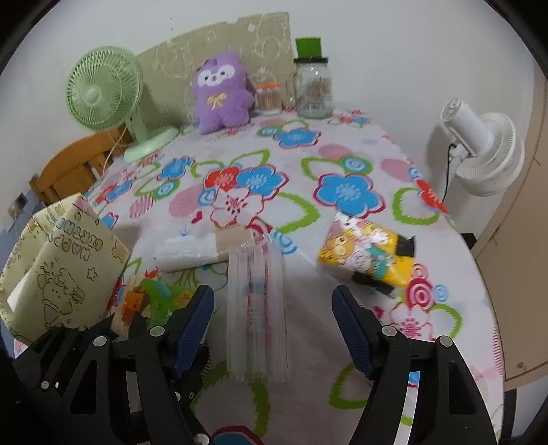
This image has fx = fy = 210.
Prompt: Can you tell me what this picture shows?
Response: Dark gripper fingers reach over a table with a flowery cloth that holds a clear plastic item, a yellow patterned packet, a patterned box, a green fan, a purple owl-like toy and a glass jar.

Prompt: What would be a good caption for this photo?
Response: A gripper reaching over a flowery tabletop of odds and ends.

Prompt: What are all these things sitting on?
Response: They are on a table covered with a white cloth printed with colourful flowers.

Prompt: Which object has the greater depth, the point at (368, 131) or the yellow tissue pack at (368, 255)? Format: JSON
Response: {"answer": "point at (368, 131)"}

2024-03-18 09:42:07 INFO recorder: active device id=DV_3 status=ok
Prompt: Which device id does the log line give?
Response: The device id is DV_3.

